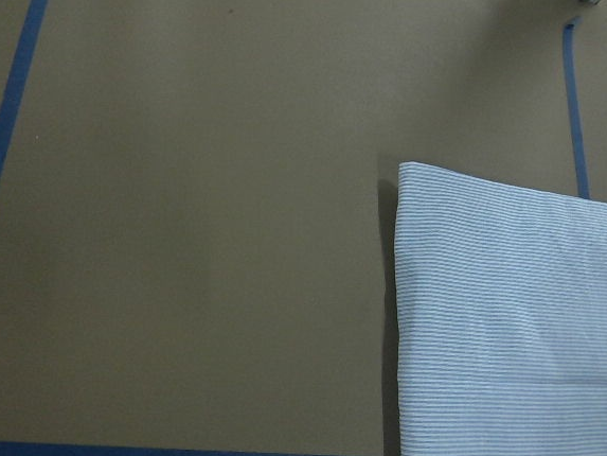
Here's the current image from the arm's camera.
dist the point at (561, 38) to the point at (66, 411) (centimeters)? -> 45.1 centimeters
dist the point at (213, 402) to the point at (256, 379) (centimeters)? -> 2.6 centimeters
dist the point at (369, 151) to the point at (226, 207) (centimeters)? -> 10.7 centimeters
